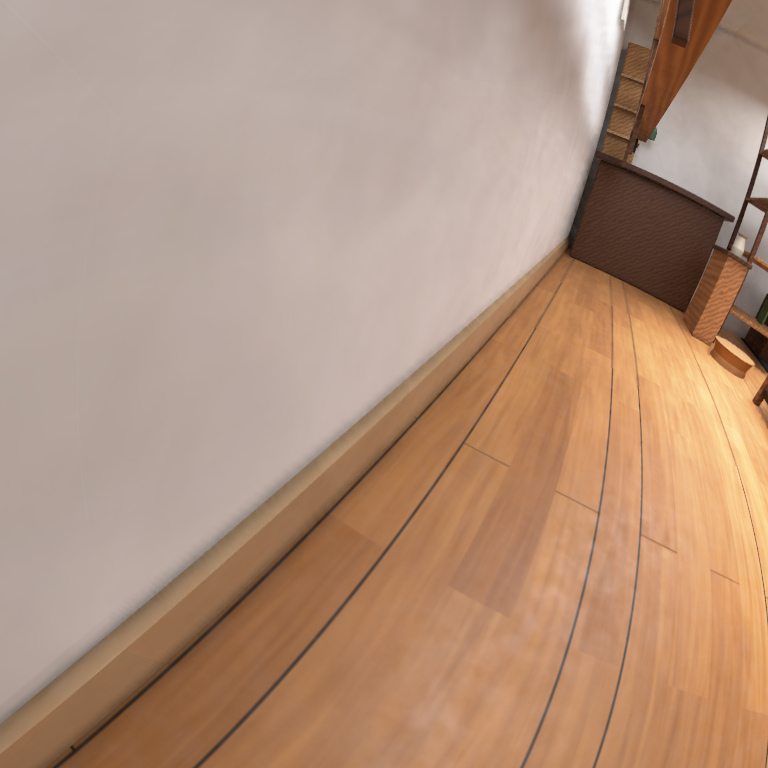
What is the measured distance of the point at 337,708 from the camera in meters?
0.422

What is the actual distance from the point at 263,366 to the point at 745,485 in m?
1.648

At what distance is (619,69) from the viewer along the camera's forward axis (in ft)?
8.467

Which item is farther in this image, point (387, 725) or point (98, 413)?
point (387, 725)

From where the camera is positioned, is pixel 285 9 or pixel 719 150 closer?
pixel 285 9

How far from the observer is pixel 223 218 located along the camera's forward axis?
277 mm

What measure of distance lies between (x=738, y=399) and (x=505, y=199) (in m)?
1.952

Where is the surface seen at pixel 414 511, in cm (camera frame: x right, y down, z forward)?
(6.1, 25.4, 75.2)

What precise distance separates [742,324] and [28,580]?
5.135 m

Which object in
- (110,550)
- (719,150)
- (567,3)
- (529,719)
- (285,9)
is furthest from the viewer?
(719,150)

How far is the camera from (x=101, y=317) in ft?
0.723

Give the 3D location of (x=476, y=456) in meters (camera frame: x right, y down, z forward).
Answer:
(0.222, 0.174, 0.914)

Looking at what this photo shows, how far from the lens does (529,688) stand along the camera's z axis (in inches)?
18.62

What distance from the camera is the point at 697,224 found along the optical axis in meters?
2.532

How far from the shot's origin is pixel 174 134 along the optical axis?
200mm

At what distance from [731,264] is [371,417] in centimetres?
298.7

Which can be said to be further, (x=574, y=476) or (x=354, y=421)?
(x=574, y=476)

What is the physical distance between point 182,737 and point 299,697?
0.609 feet

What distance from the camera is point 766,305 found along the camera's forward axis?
7.313 ft

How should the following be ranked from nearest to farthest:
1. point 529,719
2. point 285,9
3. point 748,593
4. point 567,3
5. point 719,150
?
point 285,9 → point 529,719 → point 748,593 → point 567,3 → point 719,150

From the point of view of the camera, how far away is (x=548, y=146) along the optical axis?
3.805ft

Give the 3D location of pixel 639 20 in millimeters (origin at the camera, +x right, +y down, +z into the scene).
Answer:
(2630, -3742, 2145)

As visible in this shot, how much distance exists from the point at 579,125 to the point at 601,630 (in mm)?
2255
